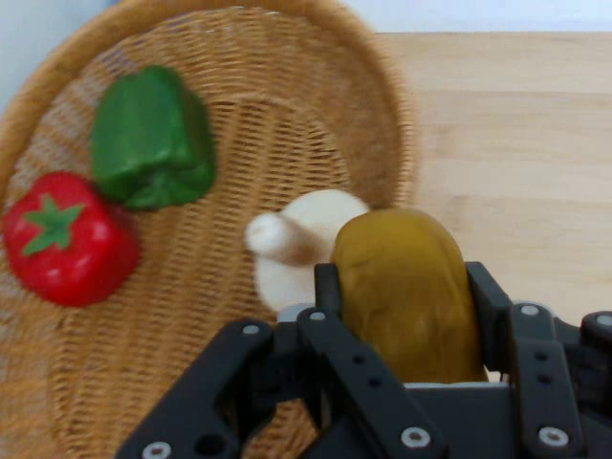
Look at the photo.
> Tell me how wide the green pepper at pixel [152, 138] is.
[A] 0.081m [B] 0.175m
A
> For the log: distance between the yellow-brown potato at pixel [408, 292] and the red pepper at pixel [67, 239]?
[A] 0.463m [B] 0.233m
B
> Which of the two, the yellow-brown potato at pixel [408, 292] or the wooden cutting board at pixel [515, 152], is further from the camera?
[A] the yellow-brown potato [B] the wooden cutting board
B
